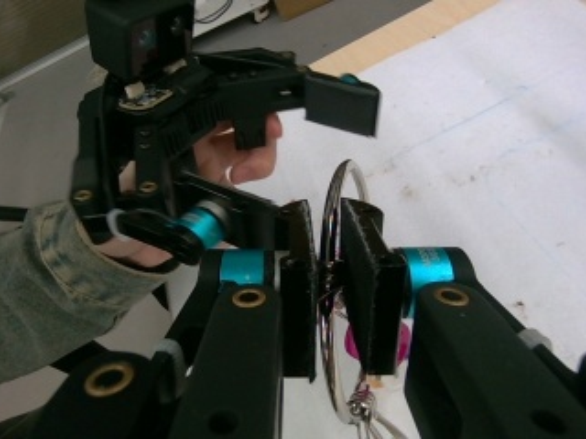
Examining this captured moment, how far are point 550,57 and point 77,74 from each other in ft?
7.611

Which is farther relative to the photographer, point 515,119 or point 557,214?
point 515,119

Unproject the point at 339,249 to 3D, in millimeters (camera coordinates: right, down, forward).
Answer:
(12, 8, 108)

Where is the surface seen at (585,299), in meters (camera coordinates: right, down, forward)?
(0.196, 0.054, 0.271)

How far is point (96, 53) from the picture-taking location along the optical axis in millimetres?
171

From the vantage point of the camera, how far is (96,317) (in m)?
0.268

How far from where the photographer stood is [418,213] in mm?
344

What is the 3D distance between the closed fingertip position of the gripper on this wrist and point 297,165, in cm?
31.0

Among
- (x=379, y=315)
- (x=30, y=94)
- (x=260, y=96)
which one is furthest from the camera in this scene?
(x=30, y=94)

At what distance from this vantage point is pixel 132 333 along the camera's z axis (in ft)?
3.871

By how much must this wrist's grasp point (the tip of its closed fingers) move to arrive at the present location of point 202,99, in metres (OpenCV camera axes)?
(-0.049, -0.063, 0.074)

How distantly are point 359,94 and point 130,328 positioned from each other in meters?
1.198

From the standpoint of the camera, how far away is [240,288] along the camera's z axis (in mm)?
71

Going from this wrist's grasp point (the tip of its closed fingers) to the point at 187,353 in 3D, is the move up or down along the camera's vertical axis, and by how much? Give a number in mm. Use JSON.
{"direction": "down", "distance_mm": 18}

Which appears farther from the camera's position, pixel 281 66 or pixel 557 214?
pixel 557 214

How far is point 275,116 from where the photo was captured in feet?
0.685

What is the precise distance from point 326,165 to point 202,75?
9.09 inches

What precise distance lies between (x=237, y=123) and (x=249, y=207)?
0.087 meters

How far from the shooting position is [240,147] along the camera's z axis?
8.35 inches

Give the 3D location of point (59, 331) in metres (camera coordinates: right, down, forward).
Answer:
(-0.162, 0.078, 0.270)

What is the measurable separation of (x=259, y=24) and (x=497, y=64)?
5.339 ft

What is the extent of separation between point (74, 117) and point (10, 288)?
6.284ft

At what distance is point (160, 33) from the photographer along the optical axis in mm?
176

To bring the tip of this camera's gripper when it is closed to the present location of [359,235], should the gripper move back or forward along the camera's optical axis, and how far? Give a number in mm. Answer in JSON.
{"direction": "back", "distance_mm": 24}

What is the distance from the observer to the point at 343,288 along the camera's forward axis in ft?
0.328

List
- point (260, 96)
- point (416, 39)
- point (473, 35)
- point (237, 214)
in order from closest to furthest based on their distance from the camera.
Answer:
point (237, 214) → point (260, 96) → point (473, 35) → point (416, 39)

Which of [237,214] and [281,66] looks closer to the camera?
[237,214]
